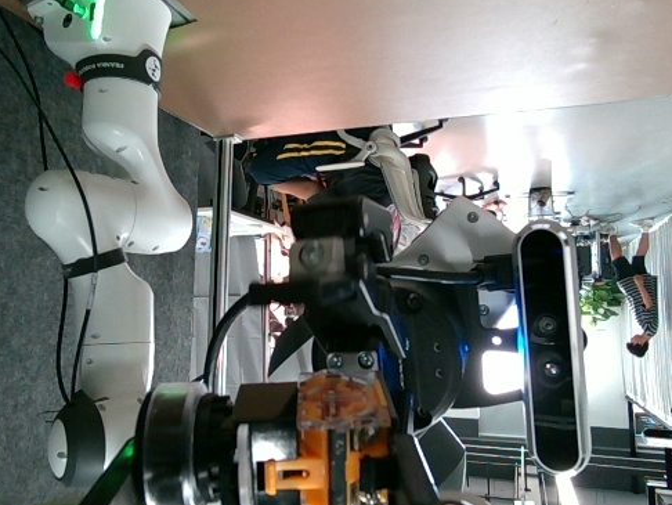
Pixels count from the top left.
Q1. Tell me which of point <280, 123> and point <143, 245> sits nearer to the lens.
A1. Point <143, 245>.

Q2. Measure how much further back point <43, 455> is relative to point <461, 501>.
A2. About 87.7 centimetres.

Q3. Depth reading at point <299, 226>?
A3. About 21.0 centimetres.

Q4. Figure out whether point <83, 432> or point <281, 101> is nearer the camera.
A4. Point <83, 432>.

